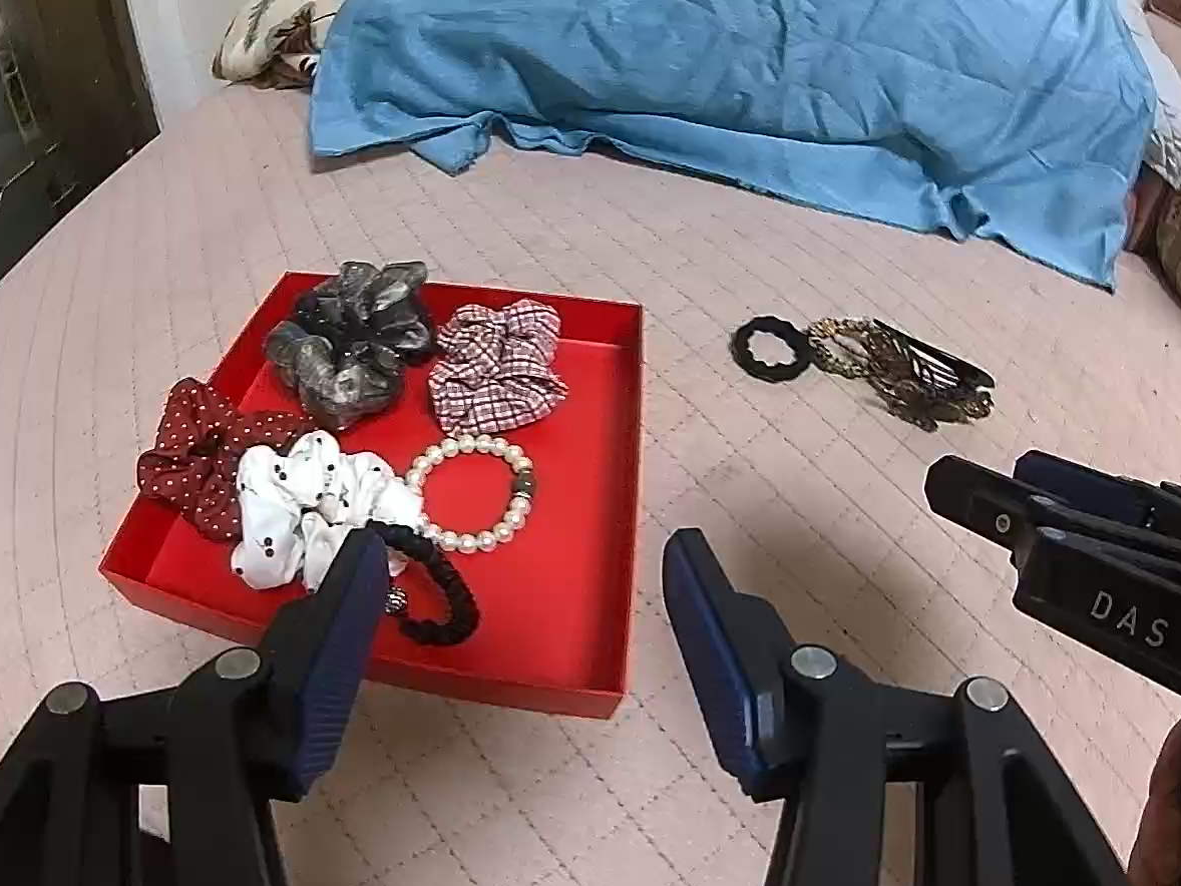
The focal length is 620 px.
Q1. Tell me if the grey scrunchie near x=354, y=344 is wider than 11 centimetres. Yes or no?
A1. no

Q2. Nearer to camera: the checked scrunchie near x=499, y=369, or the dark red dotted scrunchie near x=199, y=459?
A2. the dark red dotted scrunchie

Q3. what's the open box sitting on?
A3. a pale pink quilted bedspread

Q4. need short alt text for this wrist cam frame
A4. Gripper over a red box of hair accessories

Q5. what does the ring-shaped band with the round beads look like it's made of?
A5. It looks like pearl-like beads, probably plastic or imitation pearl.

